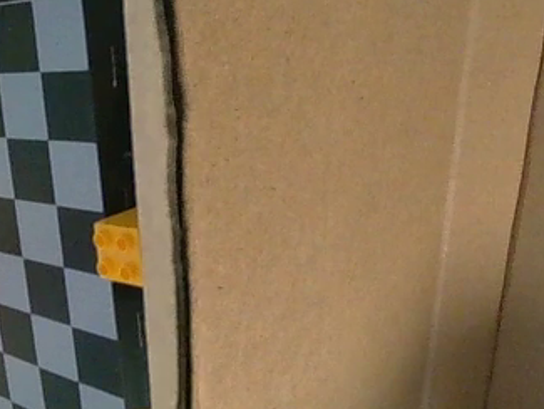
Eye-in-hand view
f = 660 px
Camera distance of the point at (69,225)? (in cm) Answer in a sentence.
The distance from the camera to the point at (69,225) is 38.0 centimetres.
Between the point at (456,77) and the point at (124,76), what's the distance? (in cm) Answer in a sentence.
The distance separating the point at (456,77) and the point at (124,76) is roughly 21.1 centimetres.
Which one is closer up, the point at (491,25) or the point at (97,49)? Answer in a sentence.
Of the two, the point at (491,25) and the point at (97,49), the one nearest the camera is the point at (491,25).
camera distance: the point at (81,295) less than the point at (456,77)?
No.
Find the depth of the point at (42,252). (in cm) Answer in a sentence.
The z-distance from the camera to the point at (42,252) is 40.0 centimetres.
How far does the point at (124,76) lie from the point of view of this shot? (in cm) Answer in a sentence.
From the lens, the point at (124,76) is about 36.1 centimetres away.
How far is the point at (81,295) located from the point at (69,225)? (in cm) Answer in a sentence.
From the point at (81,295) to the point at (69,225) it is 4.5 centimetres.
